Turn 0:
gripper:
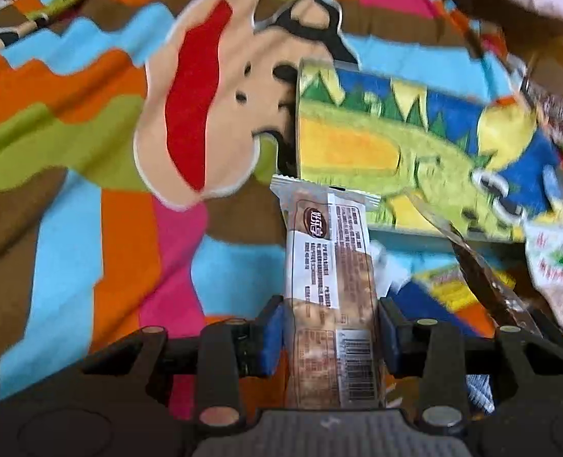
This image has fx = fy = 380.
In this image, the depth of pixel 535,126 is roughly 45.2 centimeters.
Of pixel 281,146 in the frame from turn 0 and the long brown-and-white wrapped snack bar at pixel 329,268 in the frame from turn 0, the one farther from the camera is pixel 281,146 in the frame from turn 0.
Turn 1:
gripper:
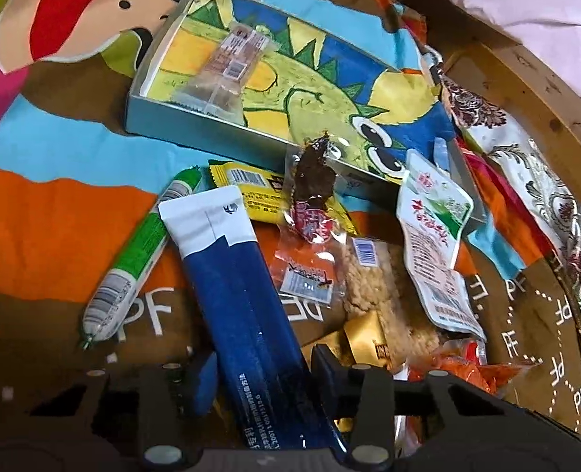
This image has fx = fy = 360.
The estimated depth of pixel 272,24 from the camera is 38.7 centimeters.
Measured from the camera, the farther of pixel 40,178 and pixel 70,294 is pixel 40,178.
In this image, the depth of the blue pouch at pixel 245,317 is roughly 14.1 centimeters.
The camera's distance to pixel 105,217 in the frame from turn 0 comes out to 23.6 centimeters.
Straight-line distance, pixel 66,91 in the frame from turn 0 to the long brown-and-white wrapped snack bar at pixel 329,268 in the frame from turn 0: 25.4 centimeters.
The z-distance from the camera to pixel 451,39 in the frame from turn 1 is 70.2 centimeters.
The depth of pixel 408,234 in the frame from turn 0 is 29.1 centimeters.
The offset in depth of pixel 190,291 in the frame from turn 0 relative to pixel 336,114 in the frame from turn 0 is -19.9 centimeters.
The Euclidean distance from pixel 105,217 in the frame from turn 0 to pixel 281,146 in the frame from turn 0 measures 18.2 centimeters.
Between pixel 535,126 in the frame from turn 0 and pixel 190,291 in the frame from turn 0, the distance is 51.8 centimeters.
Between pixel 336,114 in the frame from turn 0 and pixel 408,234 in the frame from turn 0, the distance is 20.0 centimeters.
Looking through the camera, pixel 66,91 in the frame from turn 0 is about 25.7 centimeters away.
